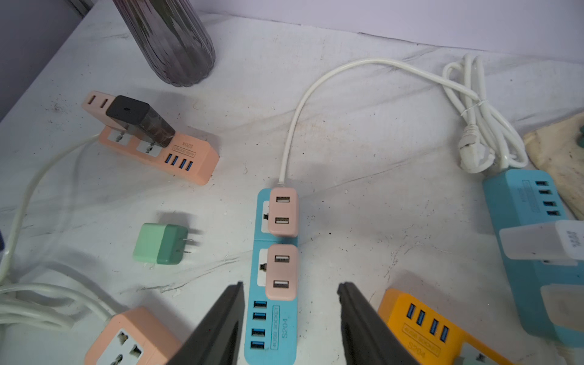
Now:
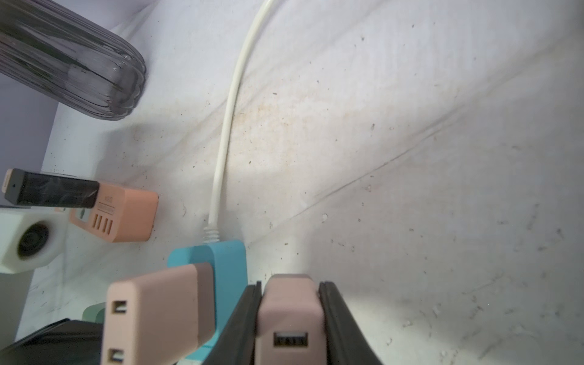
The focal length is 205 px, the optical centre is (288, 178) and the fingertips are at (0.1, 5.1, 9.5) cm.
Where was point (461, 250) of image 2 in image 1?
[403, 213]
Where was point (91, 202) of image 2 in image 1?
[166, 143]
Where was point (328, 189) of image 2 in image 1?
[349, 178]
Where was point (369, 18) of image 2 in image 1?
[378, 106]
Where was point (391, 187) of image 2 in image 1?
[379, 183]
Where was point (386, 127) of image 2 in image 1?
[380, 157]
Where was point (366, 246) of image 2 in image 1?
[365, 207]
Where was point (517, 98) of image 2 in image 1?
[427, 161]
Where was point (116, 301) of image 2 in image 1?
[279, 197]
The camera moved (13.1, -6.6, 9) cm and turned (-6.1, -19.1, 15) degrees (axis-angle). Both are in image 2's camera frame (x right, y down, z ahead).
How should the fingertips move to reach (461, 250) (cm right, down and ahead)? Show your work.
In image 1: (403, 213)
Lens distortion: small
With the camera's turn undone = (403, 213) rotated by (6.1, 19.1, -15) degrees = (521, 147)
Shift in y = 147 - 250 = -103 px
Pixels from centre = 147 - 178 = -31 px
Depth = (focal length · move down - pixels from centre · move ahead) / shift = (205 · (-6.6) - (-31) · 9) / (-103) = (-1353 - (-279)) / (-103) = -1074 / (-103) = 10.4 cm
Right of the camera ≈ 8.8 cm
Down from the camera ≈ 3.4 cm
From the fingertips = (right, down, depth) - fingertips = (8.8, 3.4, 10.4) - (0.1, 5.1, 9.5) = (8.7, -1.7, 0.9) cm
Between the fingers? no
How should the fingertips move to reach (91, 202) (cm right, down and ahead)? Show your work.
In image 1: (166, 143)
Lens distortion: small
With the camera's turn undone = (166, 143) rotated by (6.1, 19.1, -15) degrees = (237, 147)
Shift in x = 237 - 91 = 146 px
Pixels from centre = 237 - 288 = -51 px
Depth = (focal length · move right - pixels from centre · move ahead) / shift = (205 · 13.1 - (-51) · 9) / 146 = (2685.5 - (-459)) / 146 = 3144.5 / 146 = 21.5 cm
Right of the camera ≈ -20.8 cm
Down from the camera ≈ 2.4 cm
From the fingertips = (right, down, depth) - fingertips = (-20.8, 2.4, 21.5) - (0.1, 5.1, 9.5) = (-20.9, -2.7, 12.0) cm
Between the fingers? no
